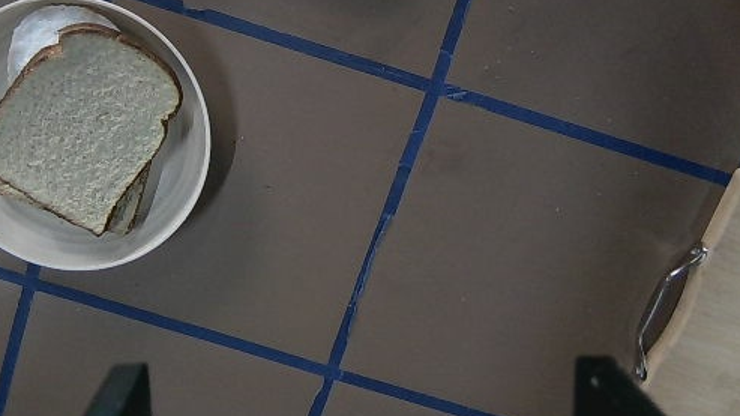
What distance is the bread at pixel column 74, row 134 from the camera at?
The bread at pixel column 74, row 134 sits about 47.5cm away.
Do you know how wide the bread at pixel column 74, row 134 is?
I'd put it at 10.2cm.
